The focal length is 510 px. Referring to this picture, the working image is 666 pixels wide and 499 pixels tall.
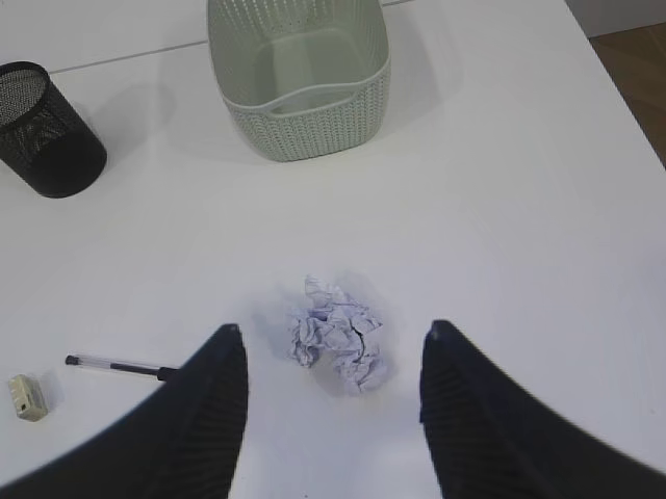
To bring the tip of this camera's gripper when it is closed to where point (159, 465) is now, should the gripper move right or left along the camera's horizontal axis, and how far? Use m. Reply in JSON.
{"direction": "left", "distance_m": 0.021}

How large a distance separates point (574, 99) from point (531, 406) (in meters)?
0.47

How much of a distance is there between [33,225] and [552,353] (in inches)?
18.75

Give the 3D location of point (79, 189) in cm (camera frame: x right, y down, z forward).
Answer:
(-25.3, -4.0, 51.1)

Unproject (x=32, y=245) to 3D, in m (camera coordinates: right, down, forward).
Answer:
(-0.285, 0.015, 0.487)

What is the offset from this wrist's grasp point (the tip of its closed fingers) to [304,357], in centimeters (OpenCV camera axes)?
(-2.1, 7.0, 26.0)

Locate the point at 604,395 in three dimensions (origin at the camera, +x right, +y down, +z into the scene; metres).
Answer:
(0.185, 0.114, 0.353)

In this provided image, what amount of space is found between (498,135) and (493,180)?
5.1 centimetres

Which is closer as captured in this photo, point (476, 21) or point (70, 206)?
point (70, 206)

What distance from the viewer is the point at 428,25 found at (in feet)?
1.85

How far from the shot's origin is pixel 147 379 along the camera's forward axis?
0.41m

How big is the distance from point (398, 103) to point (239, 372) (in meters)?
0.44

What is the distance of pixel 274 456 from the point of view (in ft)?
1.19

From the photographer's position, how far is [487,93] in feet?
1.65

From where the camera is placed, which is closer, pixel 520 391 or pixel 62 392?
pixel 520 391

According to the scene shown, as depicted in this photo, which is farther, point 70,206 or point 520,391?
point 70,206

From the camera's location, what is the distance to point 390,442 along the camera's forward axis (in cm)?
35.7

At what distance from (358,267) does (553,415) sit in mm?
349

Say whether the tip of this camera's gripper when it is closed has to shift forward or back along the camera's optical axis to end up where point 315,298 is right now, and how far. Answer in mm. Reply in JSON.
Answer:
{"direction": "forward", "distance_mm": 270}

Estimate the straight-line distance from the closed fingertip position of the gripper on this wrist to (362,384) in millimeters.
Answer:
252

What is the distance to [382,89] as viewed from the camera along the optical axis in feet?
1.42

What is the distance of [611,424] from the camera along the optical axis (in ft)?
1.13

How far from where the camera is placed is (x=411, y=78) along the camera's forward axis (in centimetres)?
52.8

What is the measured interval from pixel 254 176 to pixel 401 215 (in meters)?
0.15

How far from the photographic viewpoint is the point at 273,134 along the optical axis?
0.44m

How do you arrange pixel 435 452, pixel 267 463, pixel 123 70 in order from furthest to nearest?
pixel 123 70
pixel 267 463
pixel 435 452

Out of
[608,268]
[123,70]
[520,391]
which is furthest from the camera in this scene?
[123,70]
